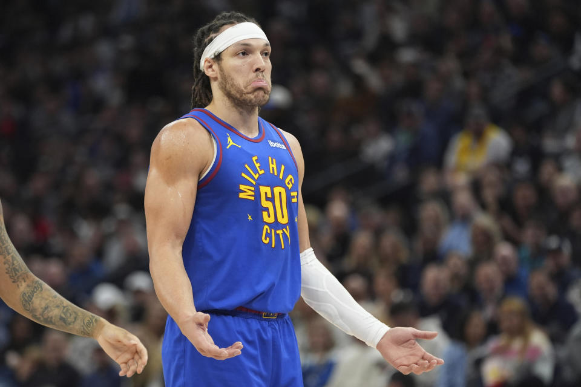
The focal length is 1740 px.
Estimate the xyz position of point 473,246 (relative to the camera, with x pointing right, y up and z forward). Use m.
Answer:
(1.89, -0.55, 17.92)

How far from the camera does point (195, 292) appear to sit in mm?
8000

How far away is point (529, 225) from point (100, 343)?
10.5m

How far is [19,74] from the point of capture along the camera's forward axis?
32.4 m

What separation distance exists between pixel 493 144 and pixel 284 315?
1343cm

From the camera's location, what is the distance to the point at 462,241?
19.3 meters

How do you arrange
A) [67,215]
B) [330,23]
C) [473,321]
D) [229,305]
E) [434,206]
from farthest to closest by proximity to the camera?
[330,23]
[67,215]
[434,206]
[473,321]
[229,305]

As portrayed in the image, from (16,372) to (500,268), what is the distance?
20.1 ft

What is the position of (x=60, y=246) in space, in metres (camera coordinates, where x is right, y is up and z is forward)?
(-3.32, -0.76, 25.08)

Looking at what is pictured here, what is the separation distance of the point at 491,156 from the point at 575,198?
13.2ft

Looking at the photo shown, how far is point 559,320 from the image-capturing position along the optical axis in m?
16.0

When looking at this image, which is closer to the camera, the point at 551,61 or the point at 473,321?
the point at 473,321

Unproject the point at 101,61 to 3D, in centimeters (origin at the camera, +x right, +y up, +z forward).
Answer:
(-356, 249, 3281)

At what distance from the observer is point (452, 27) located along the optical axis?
26.4 meters

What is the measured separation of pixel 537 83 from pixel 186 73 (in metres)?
9.29

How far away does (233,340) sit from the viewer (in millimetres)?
7895

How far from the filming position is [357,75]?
2783 centimetres

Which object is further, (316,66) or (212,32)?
(316,66)

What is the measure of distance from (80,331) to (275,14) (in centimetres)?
2458

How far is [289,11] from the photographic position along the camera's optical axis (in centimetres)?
3184

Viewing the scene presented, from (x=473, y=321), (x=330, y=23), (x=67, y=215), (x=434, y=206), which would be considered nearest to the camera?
(x=473, y=321)

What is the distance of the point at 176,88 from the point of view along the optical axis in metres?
30.0

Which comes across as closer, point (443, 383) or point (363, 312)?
point (363, 312)
